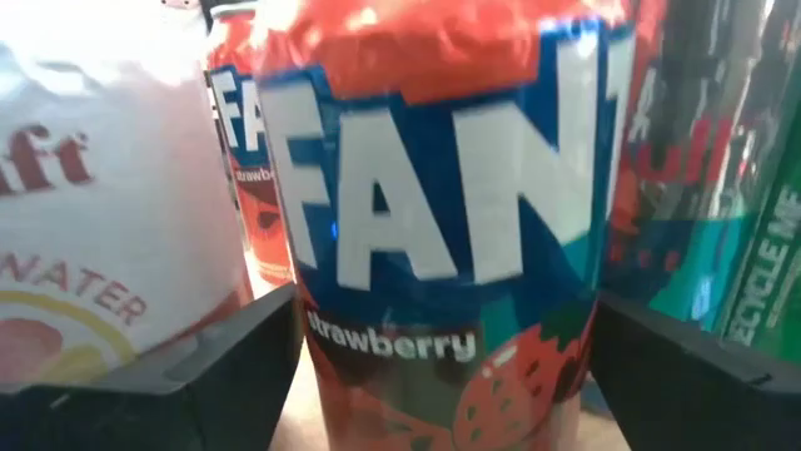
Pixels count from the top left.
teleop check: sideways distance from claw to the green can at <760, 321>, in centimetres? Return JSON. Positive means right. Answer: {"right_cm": 8.8}
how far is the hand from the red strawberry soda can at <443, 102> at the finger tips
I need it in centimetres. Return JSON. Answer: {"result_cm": 6.8}
